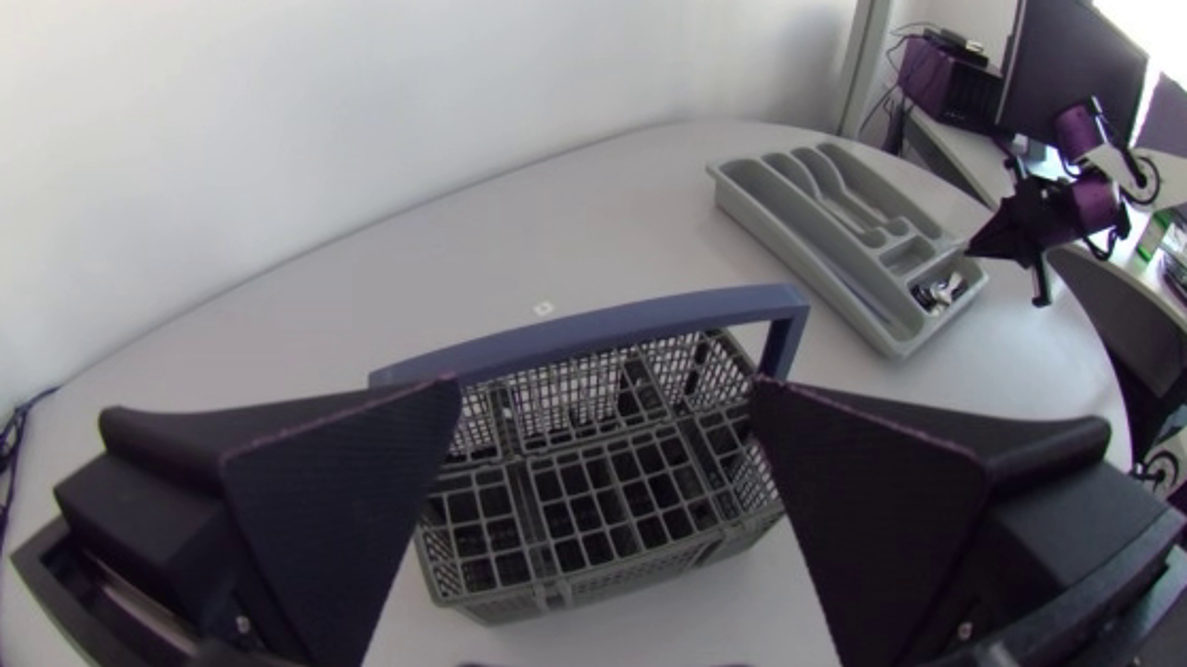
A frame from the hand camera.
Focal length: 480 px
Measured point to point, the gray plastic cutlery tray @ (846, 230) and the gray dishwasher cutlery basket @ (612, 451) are 445 mm apart.
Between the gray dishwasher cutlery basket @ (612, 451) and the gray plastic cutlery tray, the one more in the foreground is the gray dishwasher cutlery basket.
